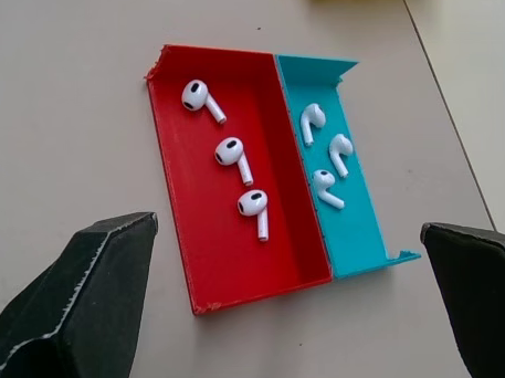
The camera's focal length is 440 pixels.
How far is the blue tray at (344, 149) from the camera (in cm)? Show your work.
Real span ≈ 14.7 cm
Edge pixels: (320, 57), (376, 267)
Span in the image = √((376 - 320)² + (267 - 57)²) = 217 px
Depth = focal length · real span / span in the image = 440 · 14.7 / 217 = 29.8 cm
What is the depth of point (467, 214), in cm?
36.4
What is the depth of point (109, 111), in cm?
24.2
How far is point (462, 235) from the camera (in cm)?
8.7
